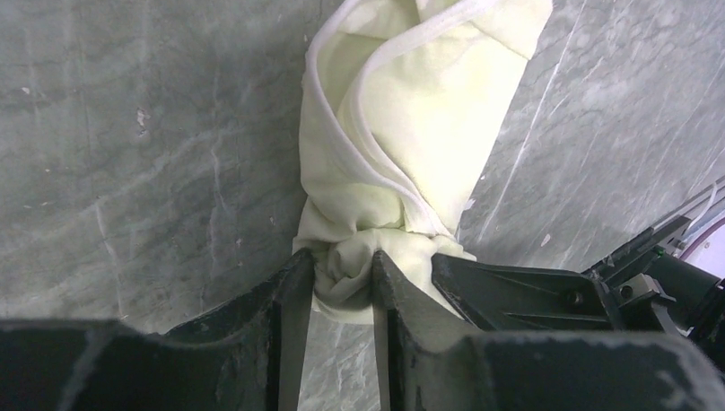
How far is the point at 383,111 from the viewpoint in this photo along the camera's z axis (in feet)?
0.428

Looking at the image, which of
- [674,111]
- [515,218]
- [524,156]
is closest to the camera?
[524,156]

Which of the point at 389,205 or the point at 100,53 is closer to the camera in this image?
the point at 100,53

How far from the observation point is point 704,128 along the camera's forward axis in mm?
366

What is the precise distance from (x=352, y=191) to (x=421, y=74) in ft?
0.151

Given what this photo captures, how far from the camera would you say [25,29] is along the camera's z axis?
80 mm

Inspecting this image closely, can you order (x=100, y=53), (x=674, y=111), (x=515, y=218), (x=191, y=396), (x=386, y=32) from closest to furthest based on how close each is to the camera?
(x=191, y=396) → (x=100, y=53) → (x=386, y=32) → (x=515, y=218) → (x=674, y=111)

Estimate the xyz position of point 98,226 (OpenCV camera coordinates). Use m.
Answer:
(-0.073, 0.006, 0.104)

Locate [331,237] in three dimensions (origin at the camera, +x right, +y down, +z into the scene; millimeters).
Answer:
(-11, 12, 142)

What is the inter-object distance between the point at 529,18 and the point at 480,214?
10.0 cm

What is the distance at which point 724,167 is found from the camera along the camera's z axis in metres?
0.473

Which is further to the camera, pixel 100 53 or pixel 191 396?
pixel 100 53

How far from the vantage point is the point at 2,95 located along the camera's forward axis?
0.082 m

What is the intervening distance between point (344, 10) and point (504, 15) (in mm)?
59

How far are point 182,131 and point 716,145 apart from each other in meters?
0.526

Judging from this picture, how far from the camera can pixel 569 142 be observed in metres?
0.231

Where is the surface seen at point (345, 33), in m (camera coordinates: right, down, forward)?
(-0.005, -0.053, 0.119)

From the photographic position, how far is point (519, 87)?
0.595 feet

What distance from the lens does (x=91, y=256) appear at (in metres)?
0.107

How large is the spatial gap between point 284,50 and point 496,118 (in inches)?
3.71

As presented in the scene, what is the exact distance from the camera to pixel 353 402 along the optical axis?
224mm

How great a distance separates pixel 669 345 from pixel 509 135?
17.3 cm

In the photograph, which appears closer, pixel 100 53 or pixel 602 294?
pixel 100 53
